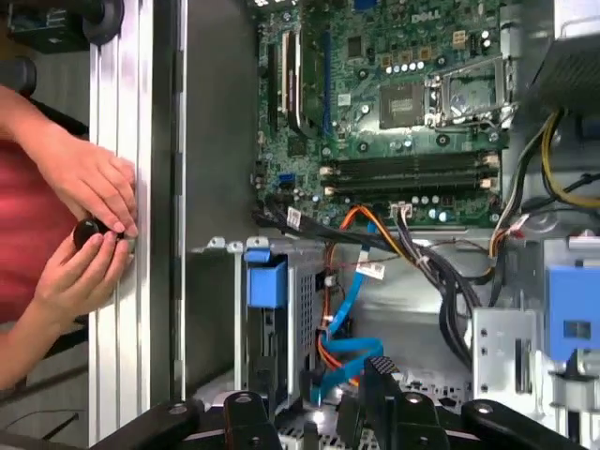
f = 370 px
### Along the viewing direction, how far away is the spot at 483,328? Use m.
0.202 metres

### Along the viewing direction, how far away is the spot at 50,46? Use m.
1.766 metres

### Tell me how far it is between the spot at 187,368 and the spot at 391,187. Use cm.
23.8 centimetres

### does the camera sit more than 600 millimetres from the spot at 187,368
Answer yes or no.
no

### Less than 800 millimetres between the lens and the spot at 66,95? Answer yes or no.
no

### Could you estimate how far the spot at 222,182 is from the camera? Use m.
0.347 metres

